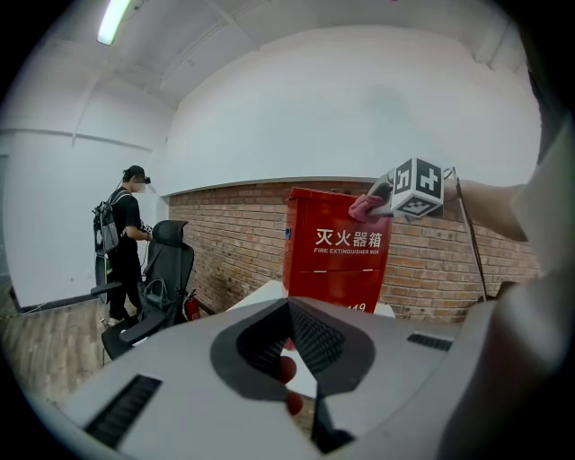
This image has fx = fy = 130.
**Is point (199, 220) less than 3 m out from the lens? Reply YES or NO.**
YES.

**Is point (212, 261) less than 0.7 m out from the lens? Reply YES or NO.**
NO.

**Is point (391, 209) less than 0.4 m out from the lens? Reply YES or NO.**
YES.

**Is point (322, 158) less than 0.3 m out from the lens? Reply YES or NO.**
NO.

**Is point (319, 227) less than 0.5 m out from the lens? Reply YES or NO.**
YES.

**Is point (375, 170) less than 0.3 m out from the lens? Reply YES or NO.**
NO.

